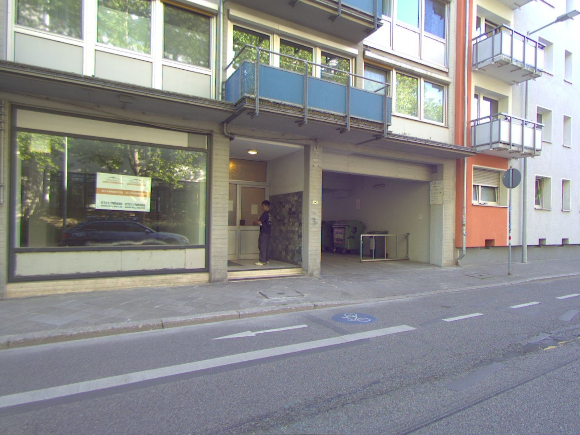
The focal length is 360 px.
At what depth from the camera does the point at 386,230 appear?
14370 millimetres

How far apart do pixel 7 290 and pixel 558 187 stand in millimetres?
19213

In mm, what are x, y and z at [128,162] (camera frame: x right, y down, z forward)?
(-4665, -1524, 10600)

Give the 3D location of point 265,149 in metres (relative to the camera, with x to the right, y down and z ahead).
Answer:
(-0.69, -1.86, 10.20)

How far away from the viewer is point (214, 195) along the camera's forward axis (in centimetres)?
827

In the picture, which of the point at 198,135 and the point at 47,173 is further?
the point at 47,173

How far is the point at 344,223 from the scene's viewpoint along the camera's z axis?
49.5 ft

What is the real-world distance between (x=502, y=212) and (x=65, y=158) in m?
15.9

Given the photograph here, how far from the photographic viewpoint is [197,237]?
8.80 metres

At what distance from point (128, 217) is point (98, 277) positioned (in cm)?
1412

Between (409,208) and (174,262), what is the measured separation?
894 centimetres

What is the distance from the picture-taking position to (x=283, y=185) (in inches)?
415

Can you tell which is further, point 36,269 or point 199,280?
point 199,280

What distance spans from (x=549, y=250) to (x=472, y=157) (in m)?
6.69

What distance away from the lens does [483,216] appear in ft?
41.5

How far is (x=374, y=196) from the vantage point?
15.1 metres

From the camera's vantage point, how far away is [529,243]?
14397mm

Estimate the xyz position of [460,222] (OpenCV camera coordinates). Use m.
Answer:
(5.81, 0.14, 11.85)

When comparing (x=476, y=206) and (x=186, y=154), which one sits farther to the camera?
(x=476, y=206)

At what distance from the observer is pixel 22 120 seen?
675cm

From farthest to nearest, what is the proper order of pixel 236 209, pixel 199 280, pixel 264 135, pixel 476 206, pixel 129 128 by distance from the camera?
1. pixel 476 206
2. pixel 236 209
3. pixel 264 135
4. pixel 199 280
5. pixel 129 128

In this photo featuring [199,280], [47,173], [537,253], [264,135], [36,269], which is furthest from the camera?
[537,253]

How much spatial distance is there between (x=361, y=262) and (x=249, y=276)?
14.6 ft
